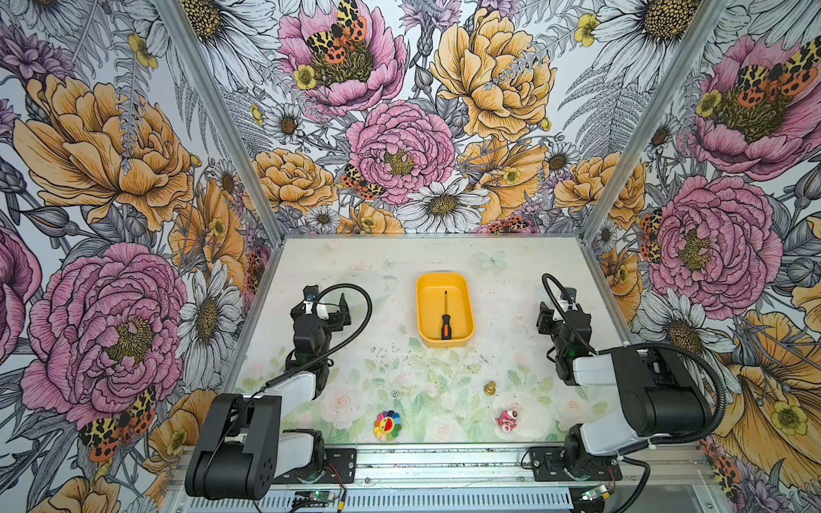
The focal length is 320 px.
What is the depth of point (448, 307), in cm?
103.2
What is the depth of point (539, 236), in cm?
128.2
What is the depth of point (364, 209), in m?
1.190
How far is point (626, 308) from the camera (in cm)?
106.1
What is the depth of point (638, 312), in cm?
100.3
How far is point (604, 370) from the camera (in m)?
0.598
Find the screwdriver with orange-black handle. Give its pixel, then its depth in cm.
(446, 334), 94.4 cm
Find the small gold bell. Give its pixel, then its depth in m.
(489, 389), 0.850 m
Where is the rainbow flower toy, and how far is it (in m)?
(388, 424), 0.799 m
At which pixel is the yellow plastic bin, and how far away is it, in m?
(431, 297), 1.054 m
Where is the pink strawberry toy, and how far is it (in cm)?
(507, 420), 77.8 cm
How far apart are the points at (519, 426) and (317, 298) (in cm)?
59.2
